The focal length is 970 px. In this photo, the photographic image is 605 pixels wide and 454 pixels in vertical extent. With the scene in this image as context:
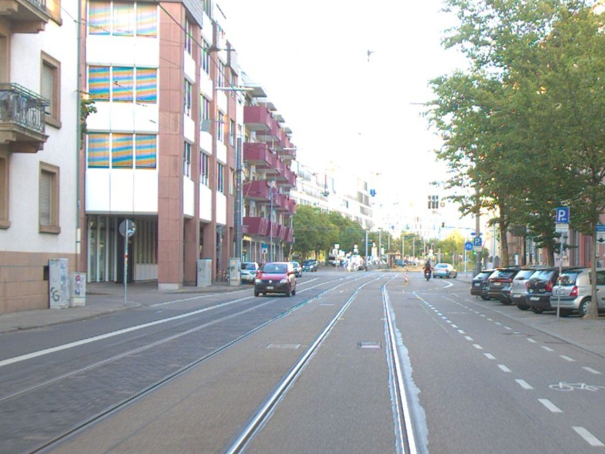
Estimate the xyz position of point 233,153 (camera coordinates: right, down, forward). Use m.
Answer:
(-4.95, -5.02, 71.42)

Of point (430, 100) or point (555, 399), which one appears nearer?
point (555, 399)

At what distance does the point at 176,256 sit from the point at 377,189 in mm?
15059

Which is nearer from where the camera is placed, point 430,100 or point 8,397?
point 8,397

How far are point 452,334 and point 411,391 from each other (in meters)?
10.00

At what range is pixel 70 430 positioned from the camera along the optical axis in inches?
363

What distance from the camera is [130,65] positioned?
53.2 m

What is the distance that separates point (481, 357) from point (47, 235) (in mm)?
18580

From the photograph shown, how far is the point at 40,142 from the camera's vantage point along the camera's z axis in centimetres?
2800

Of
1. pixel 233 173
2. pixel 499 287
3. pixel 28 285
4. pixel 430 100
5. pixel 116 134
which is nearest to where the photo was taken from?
pixel 28 285

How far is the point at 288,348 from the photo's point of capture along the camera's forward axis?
17436 mm

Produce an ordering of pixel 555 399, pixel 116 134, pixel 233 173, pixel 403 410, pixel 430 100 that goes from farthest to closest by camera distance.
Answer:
pixel 233 173
pixel 116 134
pixel 430 100
pixel 555 399
pixel 403 410

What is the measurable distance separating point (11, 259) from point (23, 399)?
1749 centimetres

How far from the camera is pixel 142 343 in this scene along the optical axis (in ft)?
61.5

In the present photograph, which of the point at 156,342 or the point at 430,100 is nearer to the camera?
the point at 156,342

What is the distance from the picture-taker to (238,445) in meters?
8.19

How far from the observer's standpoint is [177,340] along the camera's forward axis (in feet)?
64.2

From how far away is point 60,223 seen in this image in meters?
32.3

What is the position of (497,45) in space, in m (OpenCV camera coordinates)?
(7.08, -6.31, 35.15)

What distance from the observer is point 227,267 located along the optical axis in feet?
228

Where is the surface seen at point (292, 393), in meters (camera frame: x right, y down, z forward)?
(-0.11, 1.85, 11.44)

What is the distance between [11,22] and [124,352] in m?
14.1

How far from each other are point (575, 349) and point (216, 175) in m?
47.6
